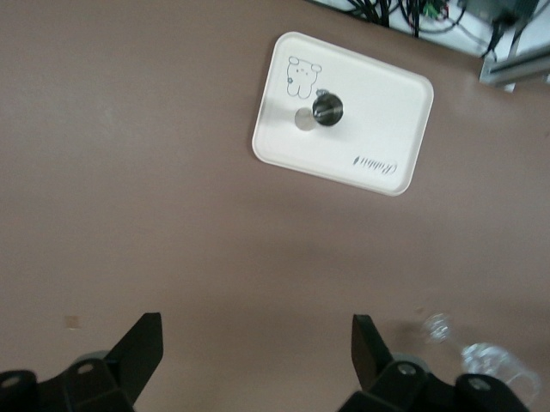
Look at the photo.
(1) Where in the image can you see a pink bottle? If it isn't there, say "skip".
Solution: skip
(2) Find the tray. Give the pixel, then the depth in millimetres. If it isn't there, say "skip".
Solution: [378, 129], 608 mm
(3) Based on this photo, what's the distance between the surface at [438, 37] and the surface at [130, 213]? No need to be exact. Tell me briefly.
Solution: roughly 635 mm
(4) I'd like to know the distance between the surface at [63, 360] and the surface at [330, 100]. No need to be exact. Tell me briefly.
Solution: Estimated: 605 mm.
